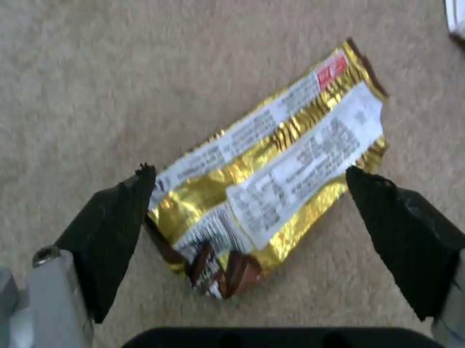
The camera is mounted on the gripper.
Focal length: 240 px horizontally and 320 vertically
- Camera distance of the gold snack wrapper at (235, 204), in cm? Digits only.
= 12.5
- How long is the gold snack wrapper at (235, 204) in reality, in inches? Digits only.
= 6.4
